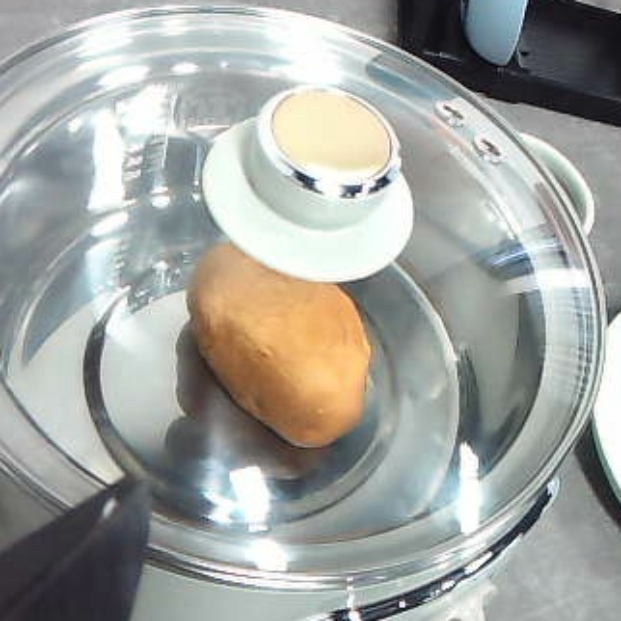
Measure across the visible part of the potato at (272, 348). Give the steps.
Physical span ≈ 7.5 cm
Endpoints: (191, 317), (365, 384)
Apparent span = √((365 − 191)² + (384 − 317)²) = 186 px
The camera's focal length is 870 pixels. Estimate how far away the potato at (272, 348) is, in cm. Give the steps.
Distance = focal length × physical span ÷ apparent span = 870 × 7.5 ÷ 186 = 35.1 cm
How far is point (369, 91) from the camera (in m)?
0.385
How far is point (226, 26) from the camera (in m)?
0.365
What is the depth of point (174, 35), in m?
0.355
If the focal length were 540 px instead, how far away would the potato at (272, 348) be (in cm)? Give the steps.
Distance = focal length × physical span ÷ apparent span = 540 × 7.5 ÷ 186 = 21.8 cm
